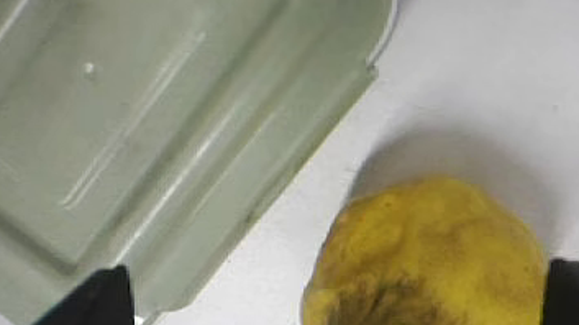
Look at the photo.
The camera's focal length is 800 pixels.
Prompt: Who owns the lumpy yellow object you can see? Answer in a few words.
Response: Can't tell from the photo.

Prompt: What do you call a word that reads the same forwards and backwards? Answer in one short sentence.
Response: Such a word is called a palindrome.

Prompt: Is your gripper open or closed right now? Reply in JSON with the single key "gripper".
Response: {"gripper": "open"}

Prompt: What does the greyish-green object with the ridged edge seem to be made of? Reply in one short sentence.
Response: It seems to be made of plastic.

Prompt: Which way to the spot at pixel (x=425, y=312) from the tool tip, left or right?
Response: I'm going with right.

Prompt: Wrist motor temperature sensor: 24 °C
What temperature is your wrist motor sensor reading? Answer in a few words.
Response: 24 °C

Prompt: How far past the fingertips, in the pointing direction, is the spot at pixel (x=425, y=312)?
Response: Looks like 6.7cm.

